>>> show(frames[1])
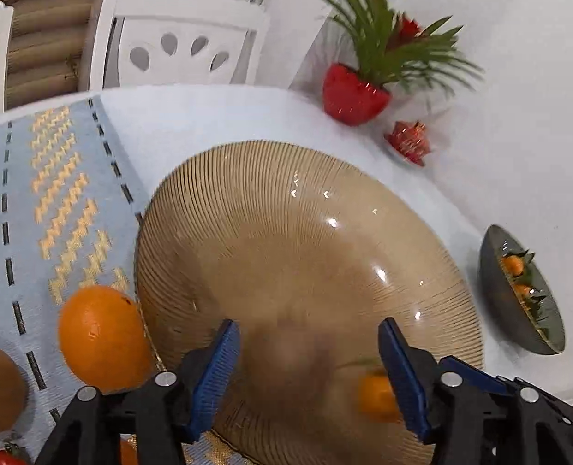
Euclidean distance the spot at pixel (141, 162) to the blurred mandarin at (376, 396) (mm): 297
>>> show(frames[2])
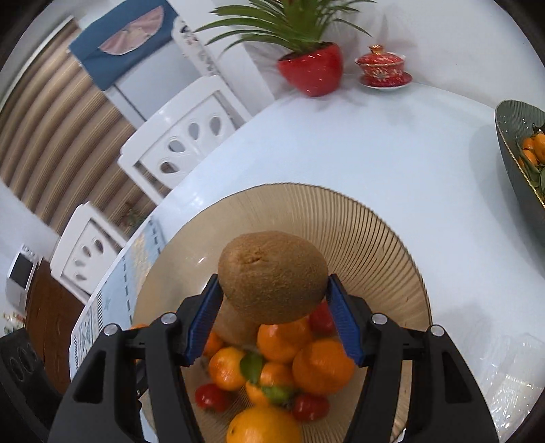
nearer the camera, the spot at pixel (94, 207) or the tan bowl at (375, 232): tan bowl at (375, 232)
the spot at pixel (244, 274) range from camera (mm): 91
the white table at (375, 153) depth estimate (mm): 255
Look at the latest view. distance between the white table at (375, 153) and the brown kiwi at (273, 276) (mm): 248
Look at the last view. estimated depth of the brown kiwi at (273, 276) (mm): 90
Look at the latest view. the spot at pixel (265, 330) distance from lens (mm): 151
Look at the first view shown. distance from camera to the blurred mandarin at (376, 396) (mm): 152
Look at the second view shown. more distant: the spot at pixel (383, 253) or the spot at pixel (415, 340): spot at pixel (383, 253)
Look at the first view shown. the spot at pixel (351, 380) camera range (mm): 185
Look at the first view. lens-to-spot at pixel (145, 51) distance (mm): 397
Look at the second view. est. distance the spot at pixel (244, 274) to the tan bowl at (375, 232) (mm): 91
